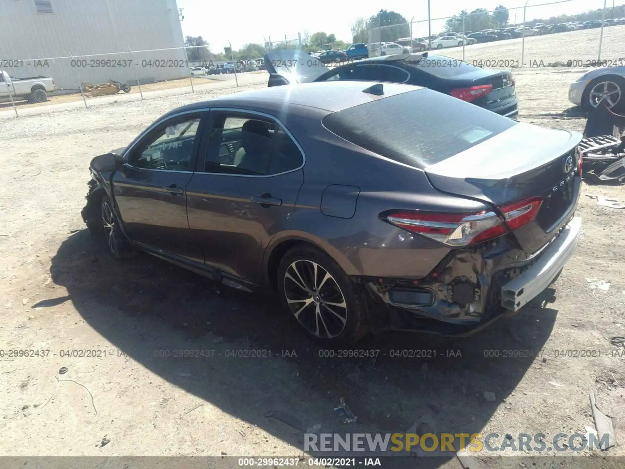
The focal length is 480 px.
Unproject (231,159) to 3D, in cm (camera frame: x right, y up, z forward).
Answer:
(-63, 59, 375)

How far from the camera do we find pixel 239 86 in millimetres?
26234

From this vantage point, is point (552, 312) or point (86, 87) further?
point (86, 87)

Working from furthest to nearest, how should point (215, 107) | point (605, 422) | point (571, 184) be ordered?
point (215, 107) → point (571, 184) → point (605, 422)

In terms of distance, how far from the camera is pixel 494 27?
106ft

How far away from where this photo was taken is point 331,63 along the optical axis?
4141 centimetres

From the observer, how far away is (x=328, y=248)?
3000 mm

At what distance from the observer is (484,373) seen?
309 centimetres

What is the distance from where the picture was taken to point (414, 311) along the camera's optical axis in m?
2.84

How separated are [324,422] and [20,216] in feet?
19.9

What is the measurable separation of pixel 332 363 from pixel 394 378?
0.45 metres

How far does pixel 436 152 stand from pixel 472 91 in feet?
15.9

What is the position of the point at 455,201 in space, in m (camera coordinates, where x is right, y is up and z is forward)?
(0.78, 0.18, 2.63)

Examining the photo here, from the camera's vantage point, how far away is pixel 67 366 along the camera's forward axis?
3596mm

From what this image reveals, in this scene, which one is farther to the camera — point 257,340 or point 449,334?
point 257,340

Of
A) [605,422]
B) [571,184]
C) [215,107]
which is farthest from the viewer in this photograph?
[215,107]

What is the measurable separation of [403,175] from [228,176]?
1.44 m

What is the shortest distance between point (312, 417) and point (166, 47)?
44659 mm

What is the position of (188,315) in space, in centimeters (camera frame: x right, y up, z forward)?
(-107, -70, 416)

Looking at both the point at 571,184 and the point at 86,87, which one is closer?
the point at 571,184

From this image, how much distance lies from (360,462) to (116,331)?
241cm

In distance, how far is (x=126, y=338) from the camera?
389cm

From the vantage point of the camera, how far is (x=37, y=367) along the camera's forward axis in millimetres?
3611
